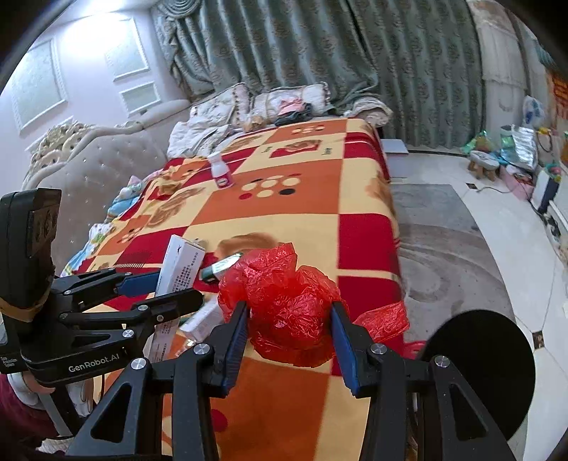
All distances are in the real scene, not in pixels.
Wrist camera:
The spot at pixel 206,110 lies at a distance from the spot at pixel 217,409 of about 221.9cm.
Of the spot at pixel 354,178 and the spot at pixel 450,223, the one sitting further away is the spot at pixel 450,223.
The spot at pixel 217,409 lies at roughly 19.3cm from the camera.
